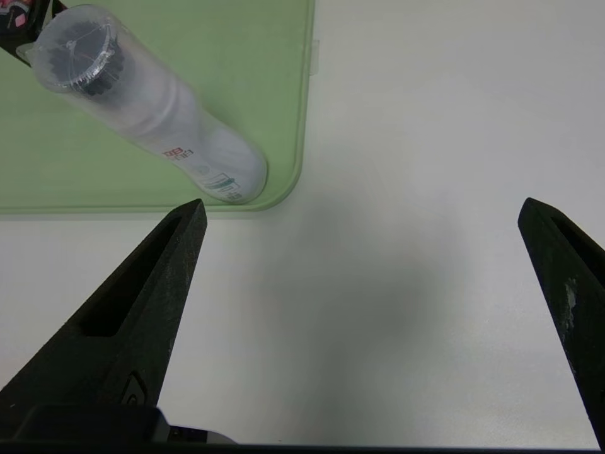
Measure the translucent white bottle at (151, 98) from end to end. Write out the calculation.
Physical size: about 14.3 cm
Edge pixels: (44, 28), (266, 173)
Size in the image = sqrt((266 - 44)^2 + (173 - 28)^2) = 265 px
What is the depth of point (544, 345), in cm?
22.4
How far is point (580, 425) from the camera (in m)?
0.212
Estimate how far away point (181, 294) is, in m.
0.100
